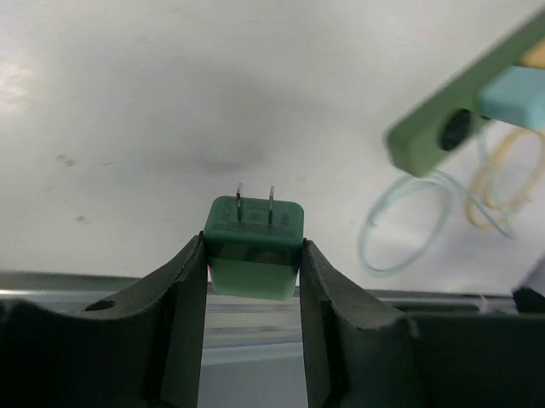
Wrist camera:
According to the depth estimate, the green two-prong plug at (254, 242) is 0.139 m from the camera.
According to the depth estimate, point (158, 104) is 0.202 m from the camera.
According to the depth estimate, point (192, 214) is 0.249 m from the camera.
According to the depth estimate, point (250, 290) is 0.158 m from the camera.
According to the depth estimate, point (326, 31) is 0.223 m from the camera.
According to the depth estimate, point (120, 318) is 0.062 m from the camera.
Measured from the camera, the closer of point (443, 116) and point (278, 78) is point (278, 78).
